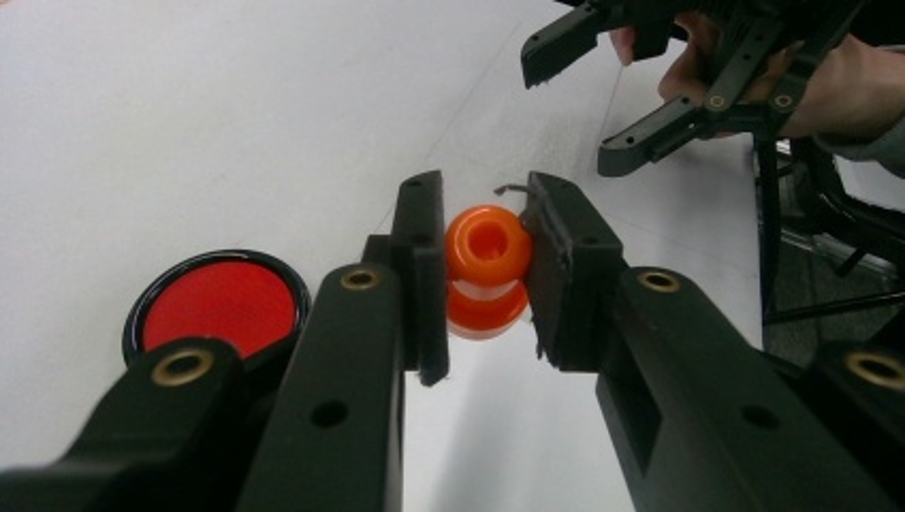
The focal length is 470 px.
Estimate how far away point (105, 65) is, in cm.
27.6
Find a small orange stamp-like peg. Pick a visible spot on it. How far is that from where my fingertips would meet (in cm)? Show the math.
Where the fingertips would meet: pixel (473, 236), depth: about 10.8 cm
Small orange stamp-like peg: pixel (487, 240), depth: about 10.9 cm
Ahead = object depth - fingertip depth = 10.9 - 10.8 = 0.1 cm
Right of the fingertips: about 0.3 cm
Down from the fingertips: about 0.1 cm
Straight-line distance = sqrt(ahead^2 + right^2 + down^2) = sqrt(0.1^2 + 0.3^2 + 0.1^2) = 0.3 cm
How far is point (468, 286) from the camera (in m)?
0.107
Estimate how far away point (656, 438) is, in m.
0.064
